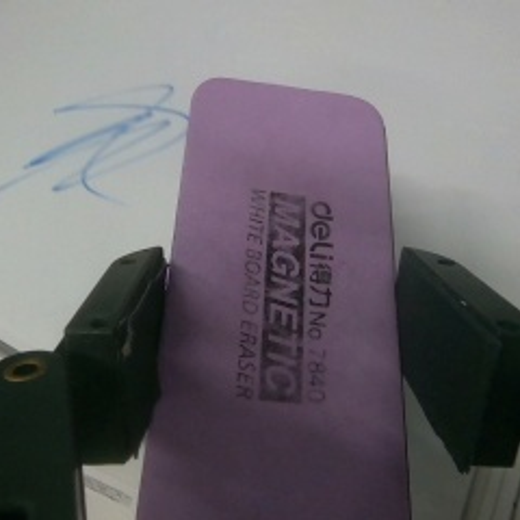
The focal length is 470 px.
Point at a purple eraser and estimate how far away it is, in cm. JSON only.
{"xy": [276, 438], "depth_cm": 8.1}
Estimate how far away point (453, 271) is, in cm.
8.5
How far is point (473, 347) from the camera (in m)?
0.071
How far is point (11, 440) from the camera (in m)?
0.053
